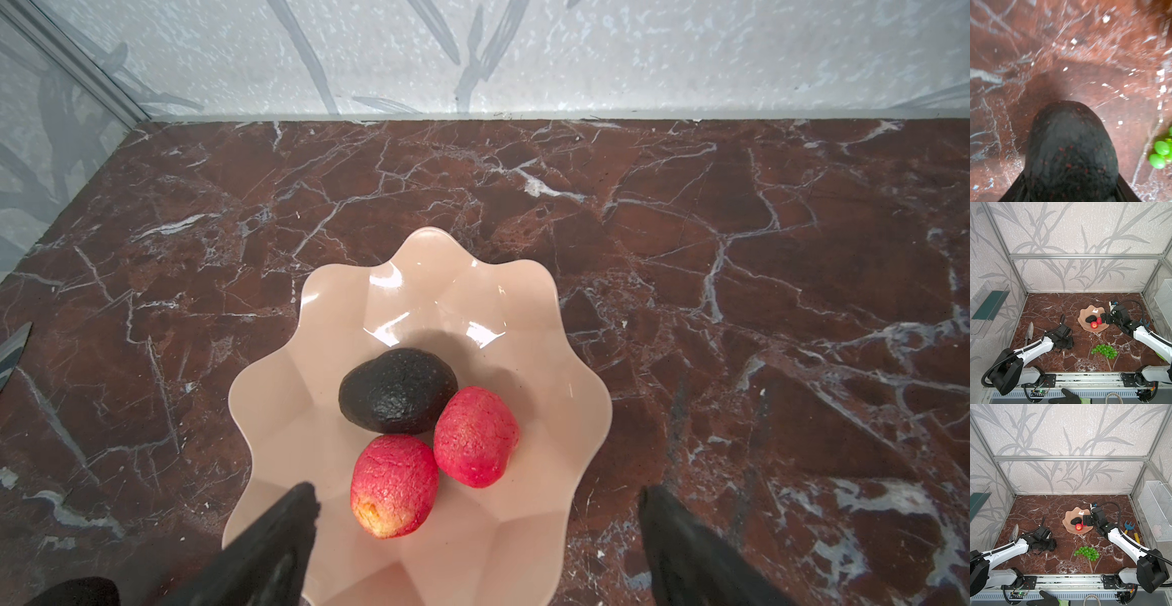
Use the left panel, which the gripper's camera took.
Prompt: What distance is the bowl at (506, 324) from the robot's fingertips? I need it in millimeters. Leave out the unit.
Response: 185

